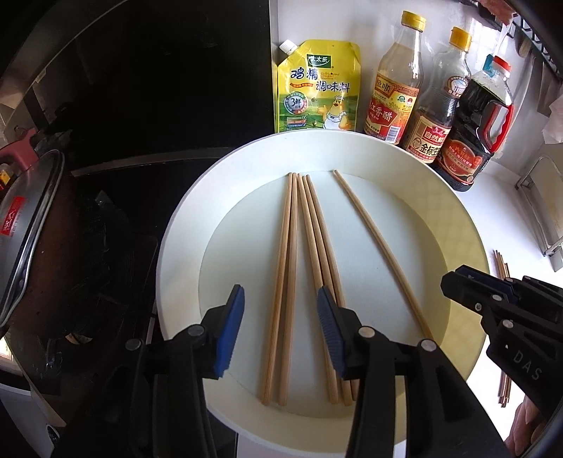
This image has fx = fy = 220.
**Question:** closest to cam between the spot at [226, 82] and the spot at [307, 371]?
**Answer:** The spot at [307, 371], I think.

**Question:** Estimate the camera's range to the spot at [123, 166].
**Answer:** It's roughly 32.6 cm from the lens.

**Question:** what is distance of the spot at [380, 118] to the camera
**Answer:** Looks like 24.9 cm.

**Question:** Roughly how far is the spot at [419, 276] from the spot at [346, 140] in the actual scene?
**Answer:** approx 16.8 cm

